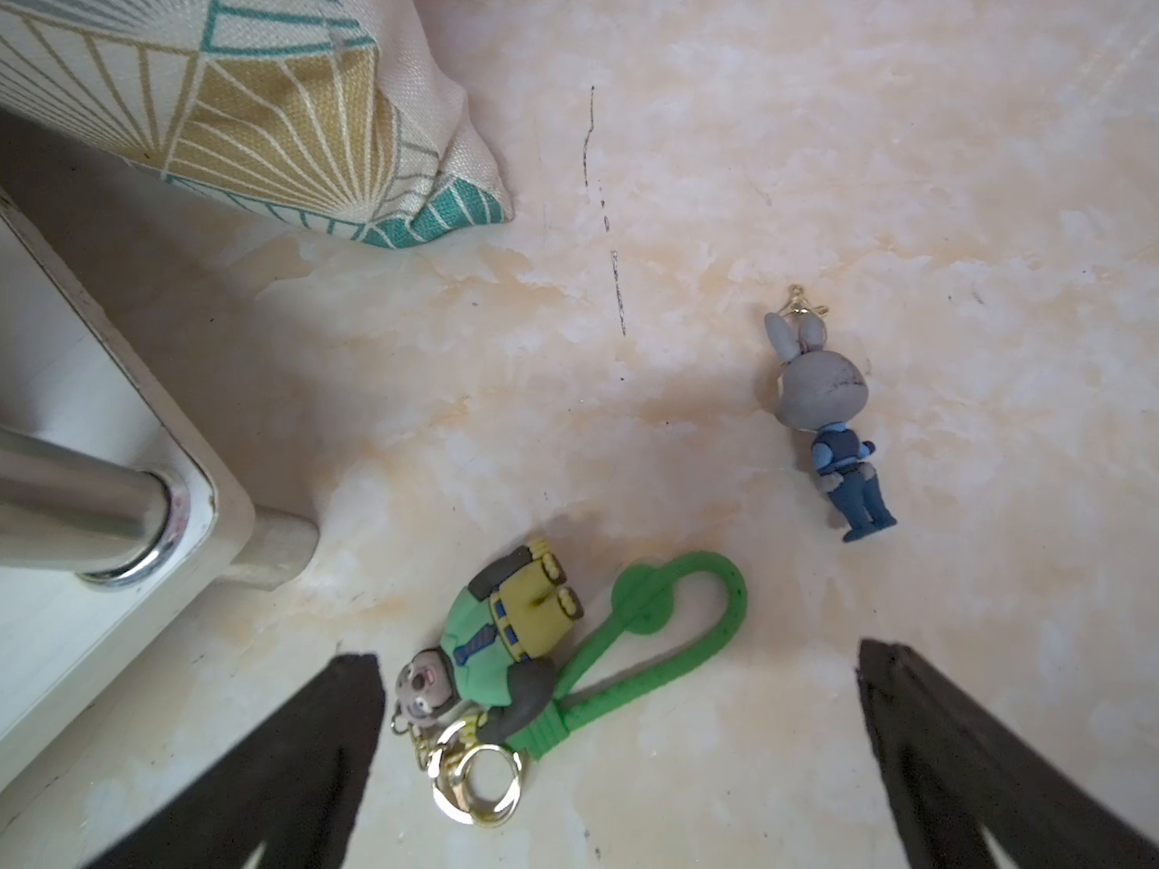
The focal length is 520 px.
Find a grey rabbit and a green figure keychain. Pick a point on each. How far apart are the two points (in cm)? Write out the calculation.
Grey rabbit: pixel (822, 384), depth ≈ 19.0 cm
Green figure keychain: pixel (448, 754), depth ≈ 17.3 cm
Gap in the image plane ≈ 17.3 cm
Depth gap = 19.0 - 17.3 = 1.7 cm
Total distance = √(gap in the image plane² + depth gap²) = √(17.3² + 1.7²) = 17.4 cm
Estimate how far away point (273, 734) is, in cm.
7.2
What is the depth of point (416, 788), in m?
0.174
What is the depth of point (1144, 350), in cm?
22.0
